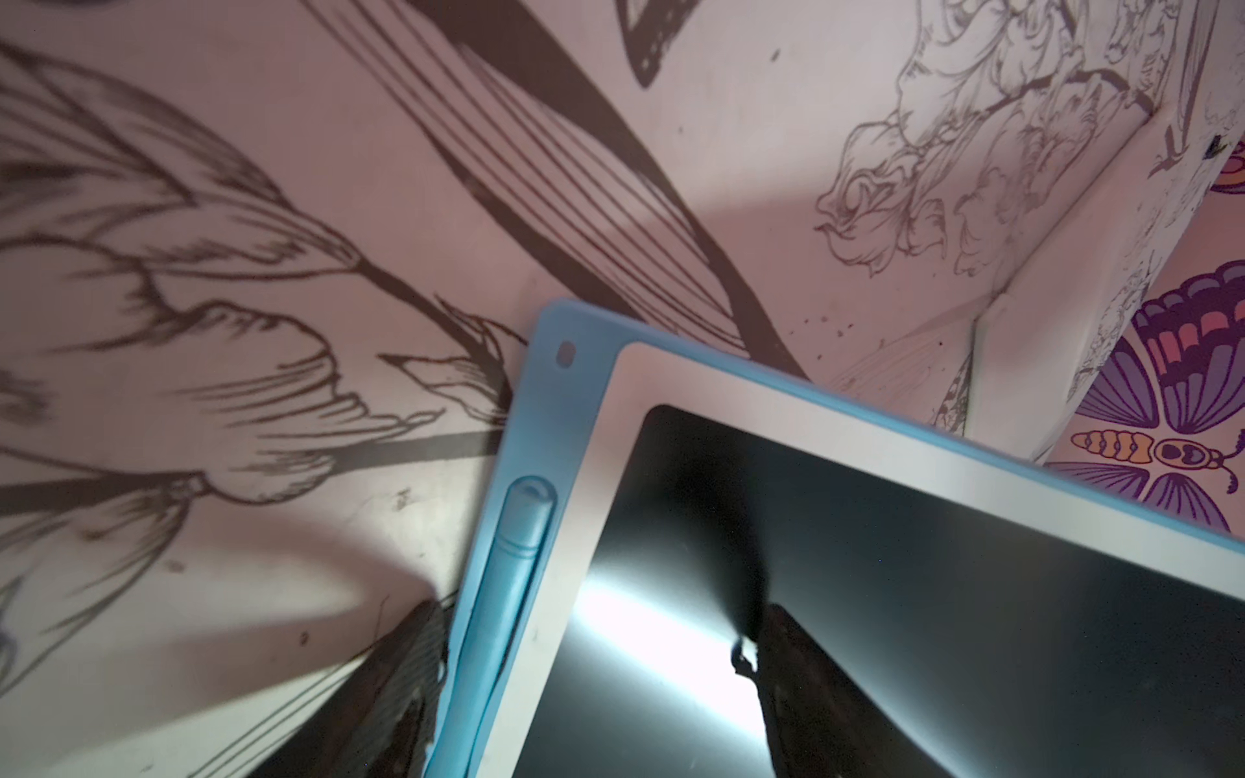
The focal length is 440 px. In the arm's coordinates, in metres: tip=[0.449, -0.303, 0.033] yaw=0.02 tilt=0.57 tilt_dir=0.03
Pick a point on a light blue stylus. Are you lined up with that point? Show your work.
Light blue stylus: at (518, 559)
Where the gripper would land: (602, 627)
Error right in the picture ≈ -0.015 m
Error up in the picture ≈ 0.022 m
Picture right, in the arm's axes = (cos(yaw), sin(yaw)) = (cos(0.02), sin(0.02)) = (1.000, 0.020)
Picture up, in the arm's axes = (-sin(yaw), cos(yaw)) = (-0.020, 1.000)
Move = error right × picture right + error up × picture up = -0.015 × (1.000, 0.020) + 0.022 × (-0.020, 1.000) = (-0.015, 0.022) m
Target = tip + move = (0.449, -0.303) + (-0.015, 0.022) = (0.434, -0.281) m
Length of the move = √((-0.015)² + 0.022²) = 0.027 m
Lined up (within 0.02 m)? 0.027 ≥ 0.02, so no
